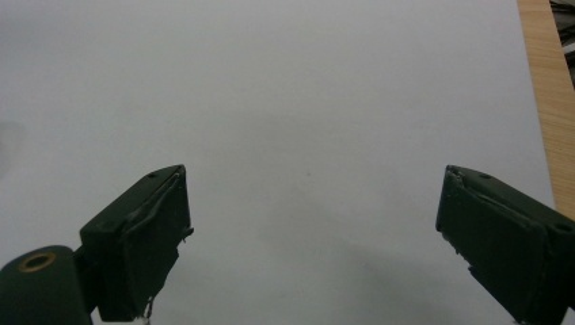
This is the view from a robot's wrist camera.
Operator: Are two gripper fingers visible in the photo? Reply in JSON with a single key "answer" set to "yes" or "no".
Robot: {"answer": "yes"}
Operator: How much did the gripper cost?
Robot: The photo can't show what the gripper cost.
Operator: How far is pixel column 495, row 46 from where the picture was taken (mm)? Just the number.
Robot: 211
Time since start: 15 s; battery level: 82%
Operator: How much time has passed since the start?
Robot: 15 s have passed since the start.
Operator: How far does the wooden edge strip near column 548, row 102 lie from the point of view of this shot (mm)? Just the number.
Robot: 202
Operator: Which sits closer to the camera, pixel column 374, row 54 or pixel column 366, row 183, in this frame?
Robot: pixel column 366, row 183
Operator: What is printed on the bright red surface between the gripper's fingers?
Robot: The surface is pale grey, not red.
Operator: what depth is pixel column 388, row 126 at
In mm, please. Just the number.
Robot: 175
